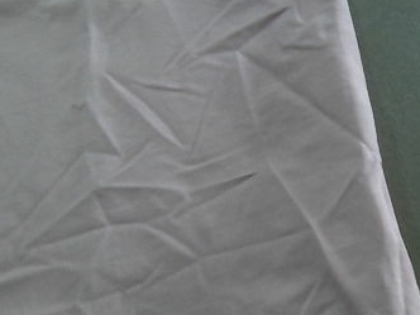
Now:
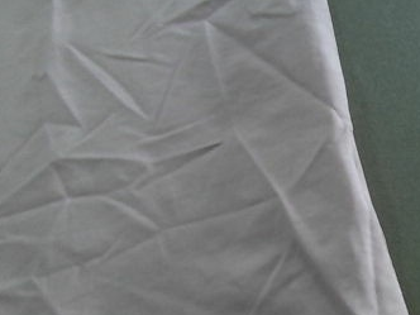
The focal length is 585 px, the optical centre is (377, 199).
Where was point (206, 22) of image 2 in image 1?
[238, 53]
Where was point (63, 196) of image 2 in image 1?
[105, 224]
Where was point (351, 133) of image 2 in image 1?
[380, 166]
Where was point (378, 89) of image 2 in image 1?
[406, 121]
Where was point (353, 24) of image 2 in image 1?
[380, 56]
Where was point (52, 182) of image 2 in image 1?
[94, 210]
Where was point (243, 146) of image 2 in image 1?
[276, 176]
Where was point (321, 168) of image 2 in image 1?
[352, 200]
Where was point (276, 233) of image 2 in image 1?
[309, 262]
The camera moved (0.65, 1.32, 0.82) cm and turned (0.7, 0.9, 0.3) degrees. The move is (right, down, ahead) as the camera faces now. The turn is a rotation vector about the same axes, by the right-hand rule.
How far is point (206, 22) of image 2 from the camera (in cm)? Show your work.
Match in image 1: (238, 53)
Lens distortion: small
With the camera's turn undone = (238, 53) rotated by (-0.7, -0.9, -0.3) degrees = (228, 61)
Parallax in y = 61 − 22 = 39 px
Pixels from centre = 61 − 199 = -138 px
Depth = (focal length × move down − pixels from centre × move ahead) ÷ parallax = (585 × 1.32 − (-138) × 0.82) ÷ 39 = (772.2 − (-113.16)) ÷ 39 = 885.36 ÷ 39 = 22.7 cm
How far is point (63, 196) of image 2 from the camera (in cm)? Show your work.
Match in image 1: (105, 224)
Lens distortion: small
With the camera's turn undone = (105, 224) rotated by (-0.7, -0.9, -0.3) degrees = (94, 233)
Parallax in y = 233 − 196 = 37 px
Pixels from centre = 233 − 199 = 34 px
Depth = (focal length × move down − pixels from centre × move ahead) ÷ parallax = (585 × 1.32 − 34 × 0.82) ÷ 37 = (772.2 − 27.88) ÷ 37 = 744.32 ÷ 37 = 20.1 cm
